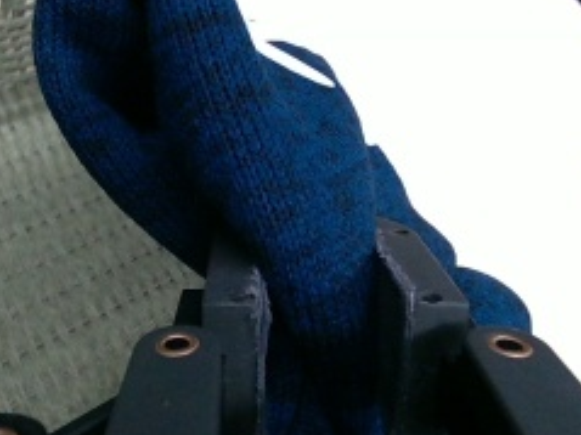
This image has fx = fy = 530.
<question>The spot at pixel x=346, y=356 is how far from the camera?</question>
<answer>around 91 millimeters</answer>
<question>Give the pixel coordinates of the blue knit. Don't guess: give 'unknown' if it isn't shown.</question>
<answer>x=258, y=156</answer>
